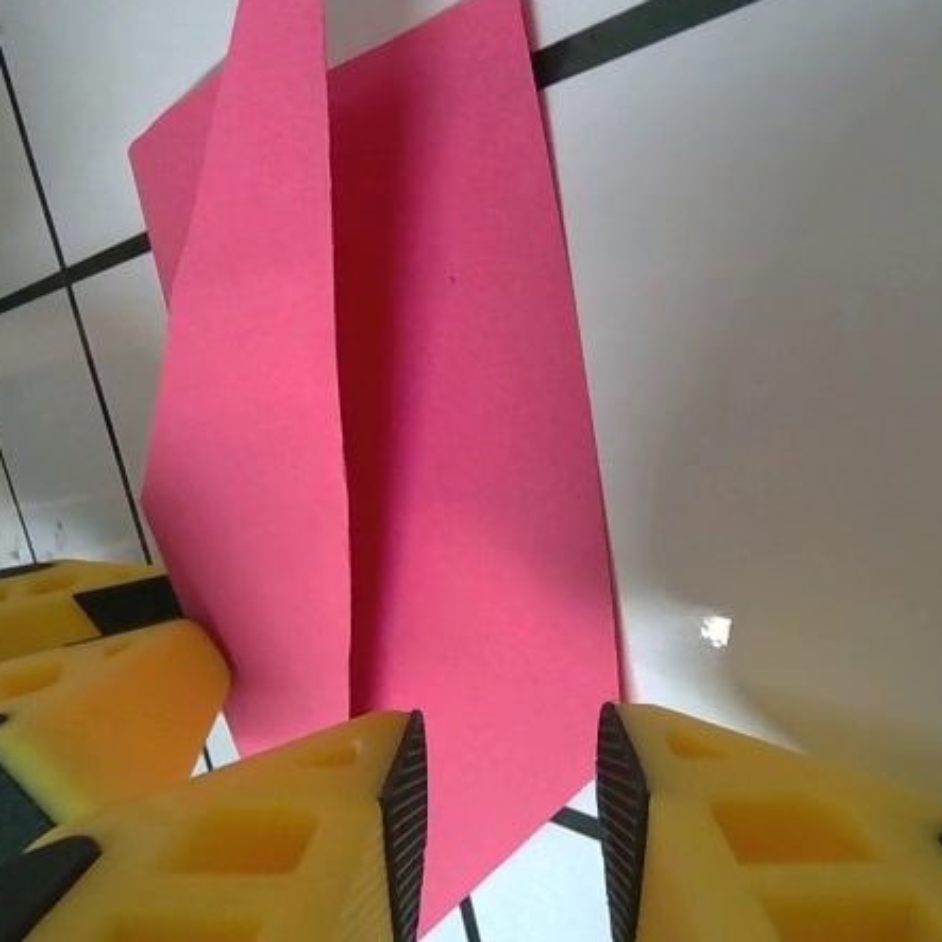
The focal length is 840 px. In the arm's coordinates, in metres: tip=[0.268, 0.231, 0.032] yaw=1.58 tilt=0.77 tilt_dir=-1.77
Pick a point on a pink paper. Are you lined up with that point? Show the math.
Pink paper: at (247, 507)
Where the gripper would land if it went straight down: (626, 670)
Gap right in the picture ≈ -0.062 m
Gap up in the picture ≈ 0.011 m
Picture right, in the arm's axes = (cos(yaw), sin(yaw)) = (cos(1.58), sin(1.58)) = (-0.009, 1.000)
Picture up, in the arm's axes = (-sin(yaw), cos(yaw)) = (-1.000, -0.009)
Move = gap right × picture right + gap up × picture up = -0.062 × (-0.009, 1.000) + 0.011 × (-1.000, -0.009) = (-0.010, -0.062) m
Target = tip + move = (0.268, 0.231) + (-0.010, -0.062) = (0.258, 0.169) m
Length of the move = √((-0.010)² + (-0.062)²) = 0.063 m
Lined up (within 0.02 m)? 0.063 ≥ 0.02, so no
